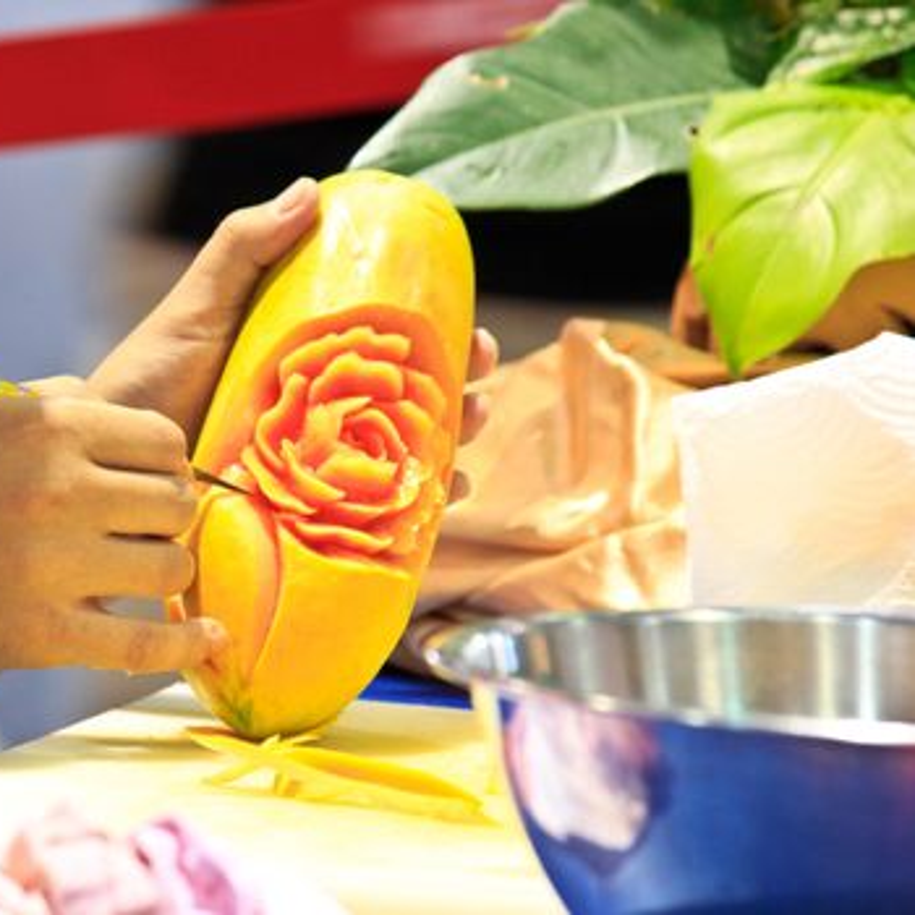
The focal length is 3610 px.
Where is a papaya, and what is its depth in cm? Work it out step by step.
Location: (330, 453)
Endpoints: (262, 735), (398, 176)
Apparent size = √((398 − 262)² + (735 − 176)²) = 575 px
Physical size ≈ 20.0 cm
Distance from the camera = focal length × physical size ÷ apparent size = 3610 × 20.0 ÷ 575 = 125.6 cm
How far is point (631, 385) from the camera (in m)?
1.474
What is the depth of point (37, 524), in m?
1.206
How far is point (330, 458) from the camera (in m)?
1.251
